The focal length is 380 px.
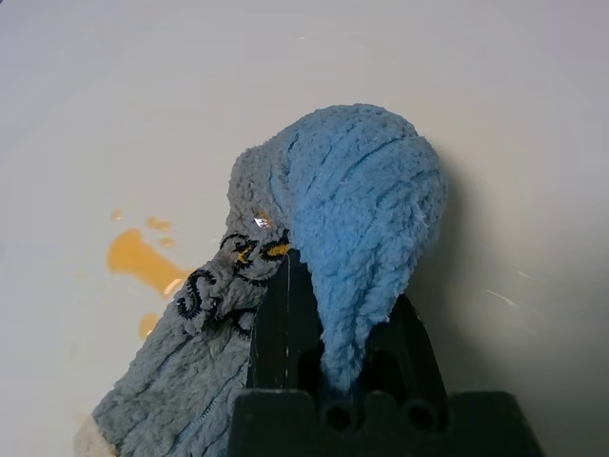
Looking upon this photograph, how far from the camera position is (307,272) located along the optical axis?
93 millimetres

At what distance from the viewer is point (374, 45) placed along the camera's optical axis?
185 millimetres

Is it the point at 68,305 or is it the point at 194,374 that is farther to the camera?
the point at 68,305

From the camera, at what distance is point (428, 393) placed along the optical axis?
0.068m

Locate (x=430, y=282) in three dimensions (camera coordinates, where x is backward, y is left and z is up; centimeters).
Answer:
(-13.4, -4.7, -1.9)

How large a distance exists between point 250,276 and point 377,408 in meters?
0.057

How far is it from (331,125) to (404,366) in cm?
6.4

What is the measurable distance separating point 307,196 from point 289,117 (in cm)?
10.3

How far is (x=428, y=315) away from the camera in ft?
0.428

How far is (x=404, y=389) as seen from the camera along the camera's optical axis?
0.224 ft

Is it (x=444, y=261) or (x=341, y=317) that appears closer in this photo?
(x=341, y=317)

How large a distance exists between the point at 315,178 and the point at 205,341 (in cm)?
5.5

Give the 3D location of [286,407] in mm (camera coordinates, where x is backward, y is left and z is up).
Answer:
(-62, 2, -30)

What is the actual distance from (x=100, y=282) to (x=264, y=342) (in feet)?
0.499

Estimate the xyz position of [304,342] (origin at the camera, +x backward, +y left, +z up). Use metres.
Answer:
(-0.077, -0.001, -0.023)

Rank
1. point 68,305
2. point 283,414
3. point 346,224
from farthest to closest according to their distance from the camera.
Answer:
1. point 68,305
2. point 346,224
3. point 283,414

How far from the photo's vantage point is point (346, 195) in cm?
8.9

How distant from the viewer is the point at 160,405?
98mm

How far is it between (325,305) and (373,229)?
20 millimetres

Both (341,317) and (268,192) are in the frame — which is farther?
(268,192)

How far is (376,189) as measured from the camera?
89mm

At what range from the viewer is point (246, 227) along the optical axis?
4.43 inches

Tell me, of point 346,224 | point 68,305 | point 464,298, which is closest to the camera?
point 346,224
